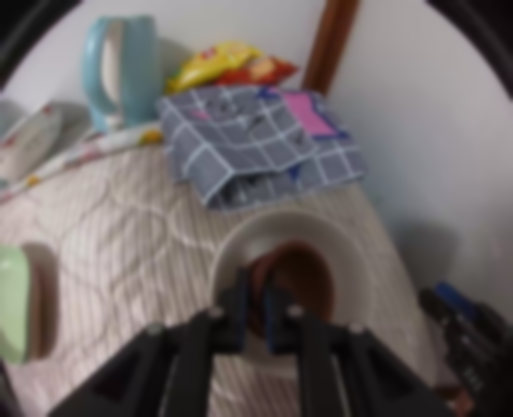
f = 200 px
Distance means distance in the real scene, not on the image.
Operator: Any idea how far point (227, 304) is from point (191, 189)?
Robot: My estimate is 16.7 centimeters.
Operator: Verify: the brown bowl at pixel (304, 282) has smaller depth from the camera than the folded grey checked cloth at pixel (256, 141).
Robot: yes
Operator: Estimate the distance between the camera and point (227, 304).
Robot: 8.6 centimeters.
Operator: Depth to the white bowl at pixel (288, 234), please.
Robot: Looks like 15.8 centimeters.
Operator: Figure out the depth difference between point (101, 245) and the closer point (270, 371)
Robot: Roughly 7.2 centimeters farther from the camera.
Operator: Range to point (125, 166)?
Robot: It's about 22.4 centimeters away.
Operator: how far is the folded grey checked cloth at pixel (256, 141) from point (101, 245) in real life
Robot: Close to 21.9 centimeters.
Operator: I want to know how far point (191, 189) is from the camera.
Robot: I'd estimate 22.1 centimeters.
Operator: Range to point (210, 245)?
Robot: That's 18.8 centimeters.
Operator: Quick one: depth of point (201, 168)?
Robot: It's roughly 16.9 centimeters from the lens.
